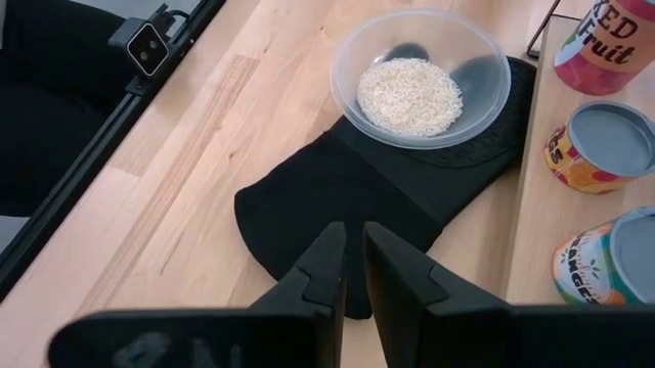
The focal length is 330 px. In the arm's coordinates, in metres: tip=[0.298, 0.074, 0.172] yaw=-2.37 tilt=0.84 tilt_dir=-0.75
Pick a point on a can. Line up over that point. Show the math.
Can: at (606, 54)
Spot straight below the gripper: (352, 304)
Error right in the picture ≈ 0.208 m
Error up in the picture ≈ 0.178 m
Picture right, in the arm's axes = (cos(yaw), sin(yaw)) = (cos(-2.37), sin(-2.37)) = (-0.717, -0.697)
Picture up, in the arm's axes = (-sin(yaw), cos(yaw)) = (0.697, -0.717)
Move = error right * picture right + error up * picture up = 0.208 * (-0.717, -0.697) + 0.178 * (0.697, -0.717) = (-0.025, -0.273) m
Goal = tip + move = (0.298, 0.074) + (-0.025, -0.273) = (0.273, -0.199) m
Distance to move = sqrt((-0.025)^2 + (-0.273)^2) = 0.274 m
Lined up before moving (within 0.02 m)? 0.274 >= 0.02, so no
